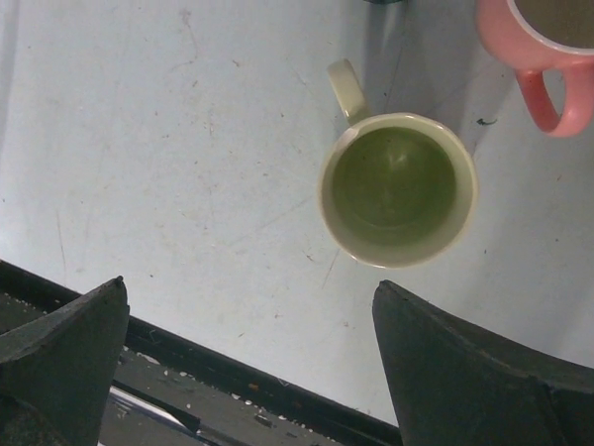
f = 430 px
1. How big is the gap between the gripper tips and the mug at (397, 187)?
Roughly 20.6 cm.
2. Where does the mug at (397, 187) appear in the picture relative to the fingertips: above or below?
Above.
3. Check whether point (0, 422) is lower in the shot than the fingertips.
Yes.
